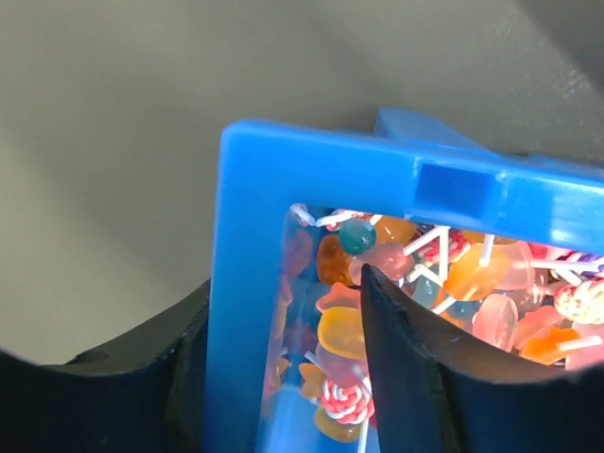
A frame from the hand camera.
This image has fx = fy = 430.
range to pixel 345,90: 16.7 cm
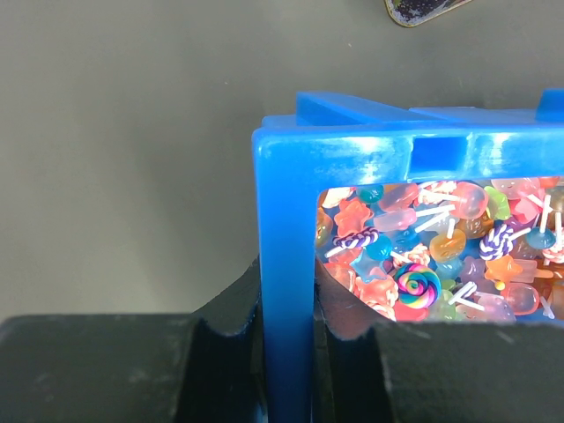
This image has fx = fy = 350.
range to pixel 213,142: 23.3 cm
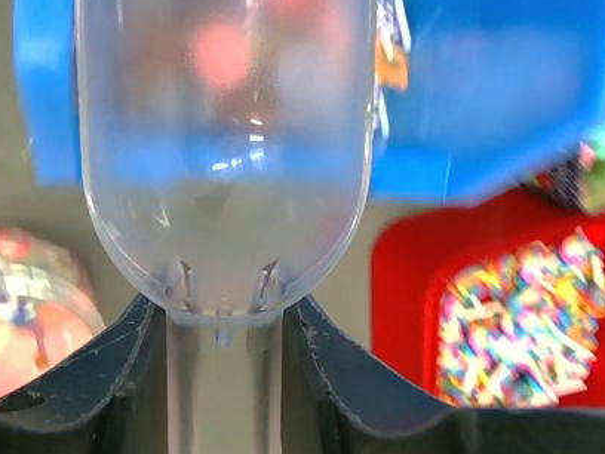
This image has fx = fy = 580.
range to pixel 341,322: 34.2 cm
